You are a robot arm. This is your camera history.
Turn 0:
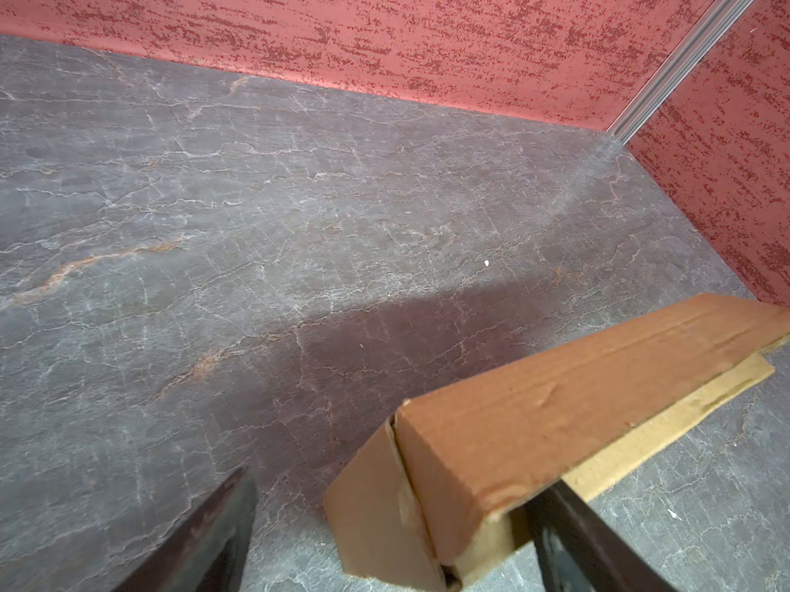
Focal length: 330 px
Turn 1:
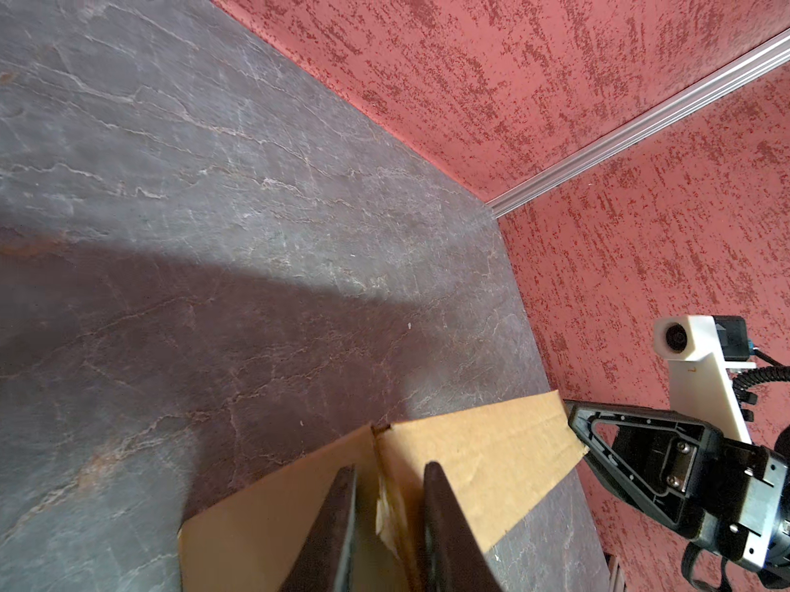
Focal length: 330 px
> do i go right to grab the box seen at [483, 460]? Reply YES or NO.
YES
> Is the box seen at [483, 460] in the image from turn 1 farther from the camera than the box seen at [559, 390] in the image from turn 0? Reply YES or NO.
YES
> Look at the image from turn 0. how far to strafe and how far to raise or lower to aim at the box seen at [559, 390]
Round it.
right by 5 cm and up by 2 cm
